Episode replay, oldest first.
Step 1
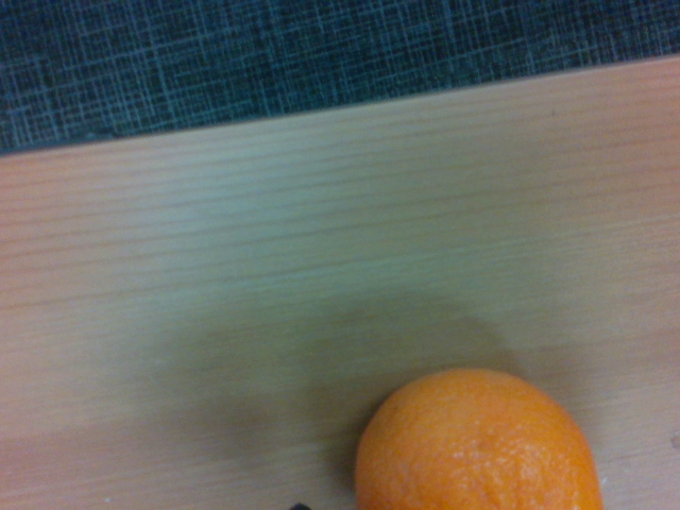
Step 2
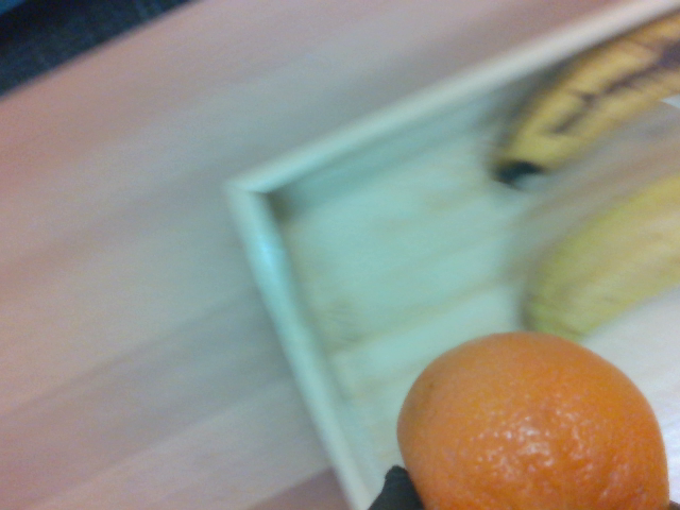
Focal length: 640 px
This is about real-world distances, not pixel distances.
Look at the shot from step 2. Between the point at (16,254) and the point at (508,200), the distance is 23cm.
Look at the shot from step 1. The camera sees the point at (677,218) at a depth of 14cm.
